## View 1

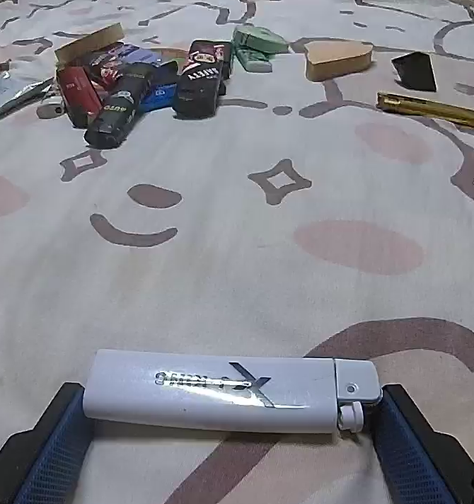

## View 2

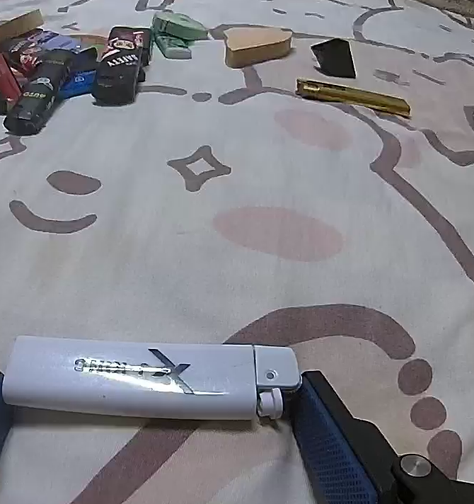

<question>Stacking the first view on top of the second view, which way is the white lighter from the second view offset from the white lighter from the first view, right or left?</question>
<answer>left</answer>
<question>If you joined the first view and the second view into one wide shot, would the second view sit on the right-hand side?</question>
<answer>yes</answer>
